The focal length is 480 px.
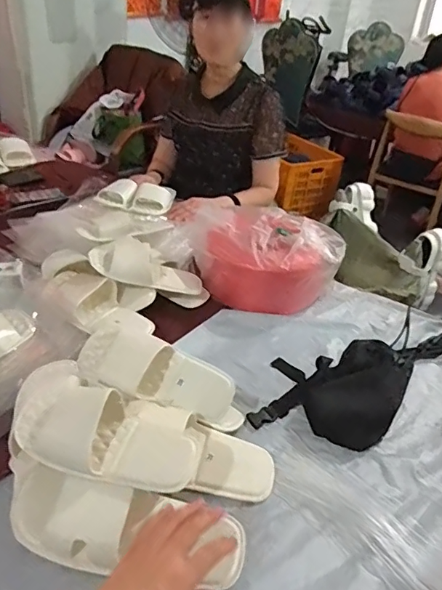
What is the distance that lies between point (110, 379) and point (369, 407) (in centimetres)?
40.6

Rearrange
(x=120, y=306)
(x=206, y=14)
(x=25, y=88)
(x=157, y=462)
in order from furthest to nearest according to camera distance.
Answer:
(x=25, y=88), (x=206, y=14), (x=120, y=306), (x=157, y=462)

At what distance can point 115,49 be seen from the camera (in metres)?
2.422

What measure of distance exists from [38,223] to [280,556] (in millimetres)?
982

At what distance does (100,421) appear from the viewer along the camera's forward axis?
1.982 ft

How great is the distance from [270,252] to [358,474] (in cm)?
49.1

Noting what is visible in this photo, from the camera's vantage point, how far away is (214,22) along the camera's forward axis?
4.339 feet

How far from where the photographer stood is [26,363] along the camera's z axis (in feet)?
2.637

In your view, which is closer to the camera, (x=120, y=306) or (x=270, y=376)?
(x=270, y=376)

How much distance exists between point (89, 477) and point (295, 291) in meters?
0.581

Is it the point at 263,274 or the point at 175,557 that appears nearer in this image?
the point at 175,557

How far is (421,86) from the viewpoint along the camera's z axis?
243.9 centimetres

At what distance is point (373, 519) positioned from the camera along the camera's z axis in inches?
25.30

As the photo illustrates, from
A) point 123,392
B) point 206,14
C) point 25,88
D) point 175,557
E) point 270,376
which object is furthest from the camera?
point 25,88

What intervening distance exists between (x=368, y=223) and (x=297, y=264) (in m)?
0.719

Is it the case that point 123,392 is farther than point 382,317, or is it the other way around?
point 382,317

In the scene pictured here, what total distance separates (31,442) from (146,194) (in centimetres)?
90.8

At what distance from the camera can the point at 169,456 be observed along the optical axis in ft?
1.928

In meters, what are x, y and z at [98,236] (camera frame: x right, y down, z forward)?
(-0.282, -0.135, 1.114)

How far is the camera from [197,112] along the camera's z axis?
1491 millimetres

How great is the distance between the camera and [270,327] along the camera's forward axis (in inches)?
38.80

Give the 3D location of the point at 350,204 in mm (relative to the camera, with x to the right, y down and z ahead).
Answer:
(424, -296, 1576)

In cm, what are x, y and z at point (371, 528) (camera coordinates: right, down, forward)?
(19.8, 30.8, 63.1)
